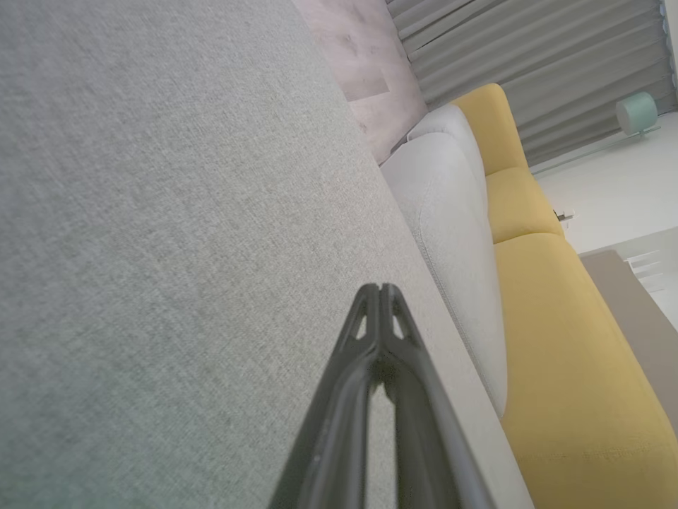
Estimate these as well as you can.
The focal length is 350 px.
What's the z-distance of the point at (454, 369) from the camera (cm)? 36.2 centimeters
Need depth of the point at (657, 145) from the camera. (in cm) 234.9 centimeters
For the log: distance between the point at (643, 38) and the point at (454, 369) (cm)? 381.9 centimeters
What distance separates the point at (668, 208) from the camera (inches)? 64.4 inches
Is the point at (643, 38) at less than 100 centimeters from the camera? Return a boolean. false
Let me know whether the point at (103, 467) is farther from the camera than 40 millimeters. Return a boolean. true
